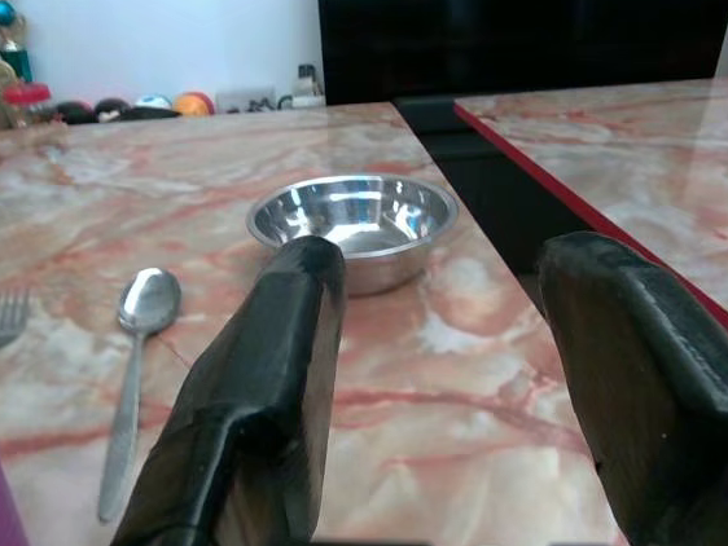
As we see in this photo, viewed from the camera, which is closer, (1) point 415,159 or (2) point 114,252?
(2) point 114,252

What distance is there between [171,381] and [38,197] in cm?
36.8

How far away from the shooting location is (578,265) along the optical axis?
81 mm

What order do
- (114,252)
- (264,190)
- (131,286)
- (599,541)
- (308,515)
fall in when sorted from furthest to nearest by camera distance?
(264,190), (114,252), (131,286), (599,541), (308,515)

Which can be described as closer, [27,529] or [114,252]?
[27,529]

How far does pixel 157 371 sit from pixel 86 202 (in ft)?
0.992

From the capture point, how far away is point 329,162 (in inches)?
21.99

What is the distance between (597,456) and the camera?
3.14 inches

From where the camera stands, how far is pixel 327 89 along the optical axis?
3.786 ft

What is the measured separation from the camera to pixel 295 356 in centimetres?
6.0

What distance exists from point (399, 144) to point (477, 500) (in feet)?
1.596

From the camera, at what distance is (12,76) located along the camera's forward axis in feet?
3.637

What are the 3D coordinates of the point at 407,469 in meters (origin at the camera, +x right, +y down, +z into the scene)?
(0.017, 0.077, 0.205)

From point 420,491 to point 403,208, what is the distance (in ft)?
0.674

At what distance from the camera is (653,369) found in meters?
0.061

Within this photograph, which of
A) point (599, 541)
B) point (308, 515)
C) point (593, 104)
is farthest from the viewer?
point (593, 104)

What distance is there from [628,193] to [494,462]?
0.316 m

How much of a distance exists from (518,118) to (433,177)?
0.823ft

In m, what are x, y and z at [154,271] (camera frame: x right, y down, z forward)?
(-0.127, -0.001, 0.315)

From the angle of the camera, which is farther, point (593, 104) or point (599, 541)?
point (593, 104)

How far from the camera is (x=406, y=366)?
0.259 metres

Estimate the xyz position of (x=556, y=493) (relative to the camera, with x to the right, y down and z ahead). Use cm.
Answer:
(7.2, 8.2, 19.1)

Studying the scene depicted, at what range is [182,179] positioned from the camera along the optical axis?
0.535 m
